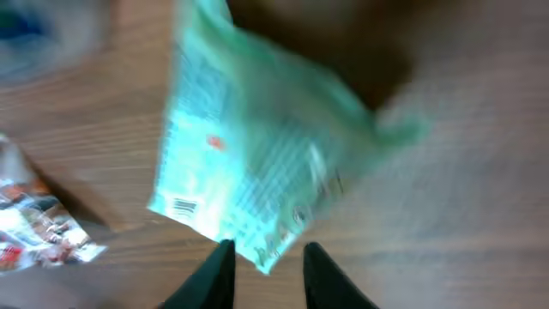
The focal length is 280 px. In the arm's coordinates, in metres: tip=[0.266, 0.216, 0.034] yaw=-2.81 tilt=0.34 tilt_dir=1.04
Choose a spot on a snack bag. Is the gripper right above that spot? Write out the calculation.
Snack bag: at (45, 239)
Spot straight below the gripper: (296, 174)
Gap right in the picture ≈ -0.174 m
Gap up in the picture ≈ -0.085 m
Picture right, in the arm's axes = (cos(yaw), sin(yaw)) = (cos(-2.81), sin(-2.81)) = (-0.946, -0.326)
Picture up, in the arm's axes = (-sin(yaw), cos(yaw)) = (0.326, -0.946)
Move = gap right × picture right + gap up × picture up = -0.174 × (-0.946, -0.326) + (-0.085) × (0.326, -0.946) = (0.137, 0.137) m
Target = tip + move = (0.266, 0.216) + (0.137, 0.137) = (0.403, 0.353) m
Length of the move = √(0.137² + 0.137²) = 0.194 m
Lined up (within 0.02 m)? 0.194 ≥ 0.02, so no
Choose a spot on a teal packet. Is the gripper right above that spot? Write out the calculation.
Teal packet: at (273, 114)
Spot straight below the gripper: (296, 174)
Gap right in the picture ≈ -0.007 m
Gap up in the picture ≈ 0.039 m
Picture right, in the arm's axes = (cos(yaw), sin(yaw)) = (cos(-2.81), sin(-2.81)) = (-0.946, -0.326)
Picture up, in the arm's axes = (-sin(yaw), cos(yaw)) = (0.326, -0.946)
Move = gap right × picture right + gap up × picture up = -0.007 × (-0.946, -0.326) + 0.039 × (0.326, -0.946) = (0.019, -0.035) m
Target = tip + move = (0.266, 0.216) + (0.019, -0.035) = (0.285, 0.181) m
Length of the move = √(0.019² + (-0.035)²) = 0.040 m
Lined up (within 0.02 m)? 0.040 ≥ 0.02, so no
